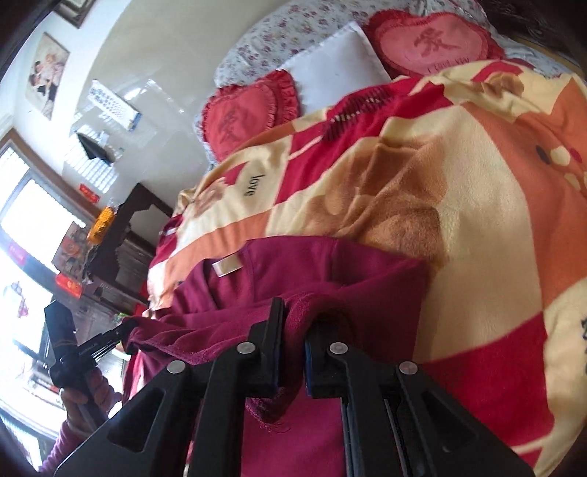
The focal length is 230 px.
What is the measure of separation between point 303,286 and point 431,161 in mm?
157

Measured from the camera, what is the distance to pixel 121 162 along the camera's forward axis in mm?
1315

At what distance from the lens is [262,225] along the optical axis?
27.9 centimetres

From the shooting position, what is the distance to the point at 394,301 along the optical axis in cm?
12.6

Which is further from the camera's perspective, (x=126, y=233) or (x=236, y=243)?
(x=126, y=233)

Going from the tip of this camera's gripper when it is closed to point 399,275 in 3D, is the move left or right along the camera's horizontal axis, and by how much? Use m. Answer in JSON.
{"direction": "right", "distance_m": 0.066}

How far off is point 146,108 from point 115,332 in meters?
1.42

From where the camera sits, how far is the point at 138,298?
4.159ft

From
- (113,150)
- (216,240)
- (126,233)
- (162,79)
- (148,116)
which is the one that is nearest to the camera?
(216,240)

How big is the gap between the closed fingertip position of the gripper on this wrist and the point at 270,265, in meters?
0.10

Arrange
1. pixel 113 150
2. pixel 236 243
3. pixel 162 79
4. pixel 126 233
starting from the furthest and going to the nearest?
pixel 126 233, pixel 113 150, pixel 162 79, pixel 236 243

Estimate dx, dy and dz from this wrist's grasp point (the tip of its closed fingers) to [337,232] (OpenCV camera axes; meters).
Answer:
(0.035, -0.048, 0.057)

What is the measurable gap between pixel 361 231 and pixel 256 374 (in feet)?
0.45

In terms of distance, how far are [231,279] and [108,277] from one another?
56.22 inches

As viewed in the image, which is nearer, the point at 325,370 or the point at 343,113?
the point at 325,370

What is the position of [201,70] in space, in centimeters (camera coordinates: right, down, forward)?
(-49.2, -93.2, 84.8)

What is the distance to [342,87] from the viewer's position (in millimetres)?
490

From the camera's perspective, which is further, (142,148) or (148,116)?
(142,148)

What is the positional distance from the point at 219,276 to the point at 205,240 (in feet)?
0.34

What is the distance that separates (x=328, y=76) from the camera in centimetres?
49.4

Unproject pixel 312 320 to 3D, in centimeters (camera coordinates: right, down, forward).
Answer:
(0.8, 3.2, 9.4)

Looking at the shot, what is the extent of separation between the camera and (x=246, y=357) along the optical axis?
7.2 centimetres

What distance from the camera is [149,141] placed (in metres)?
1.20

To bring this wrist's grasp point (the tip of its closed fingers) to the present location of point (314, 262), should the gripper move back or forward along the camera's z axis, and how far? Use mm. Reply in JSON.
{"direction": "forward", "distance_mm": 58}

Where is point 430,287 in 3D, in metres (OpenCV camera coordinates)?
(0.095, 0.028, 0.135)

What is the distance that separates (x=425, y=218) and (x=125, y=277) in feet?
8.73

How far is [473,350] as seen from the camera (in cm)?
10.3
